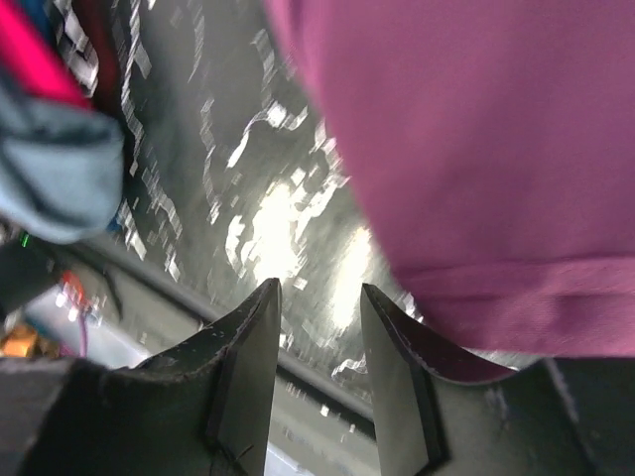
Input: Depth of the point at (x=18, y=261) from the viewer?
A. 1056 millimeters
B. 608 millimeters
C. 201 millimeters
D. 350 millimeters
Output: D
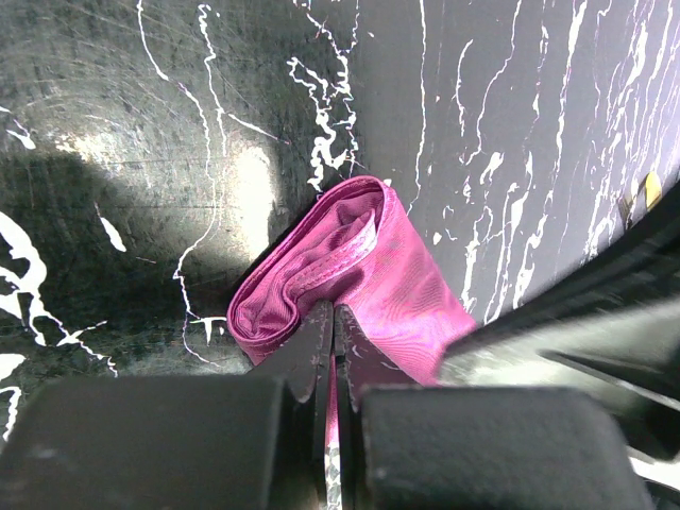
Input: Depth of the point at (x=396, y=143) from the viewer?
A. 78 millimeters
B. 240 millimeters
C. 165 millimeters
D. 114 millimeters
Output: C
